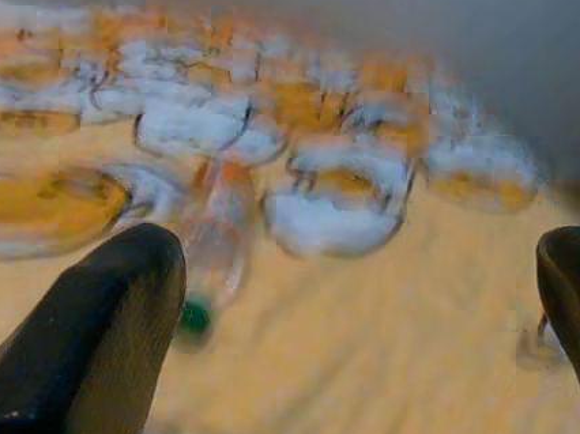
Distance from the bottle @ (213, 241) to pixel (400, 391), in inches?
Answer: 6.5 in
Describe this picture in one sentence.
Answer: A blurry view between two dark gripper fingers shows a clear bottle with a green cap lying on a tan, patterned surface with white and orange-yellow rounded shapes.
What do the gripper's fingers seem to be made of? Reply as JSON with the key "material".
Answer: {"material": "black plastic or rubber"}
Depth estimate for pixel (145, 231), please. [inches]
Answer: 3.8 in
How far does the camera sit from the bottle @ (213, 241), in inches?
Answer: 15.8 in
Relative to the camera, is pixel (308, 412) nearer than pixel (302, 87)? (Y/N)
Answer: Y
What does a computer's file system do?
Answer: It organizes how files are stored, named and found on a storage device.
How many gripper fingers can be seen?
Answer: Two gripper fingers.
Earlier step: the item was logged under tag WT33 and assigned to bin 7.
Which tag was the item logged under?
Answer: The item was logged under tag WT33.
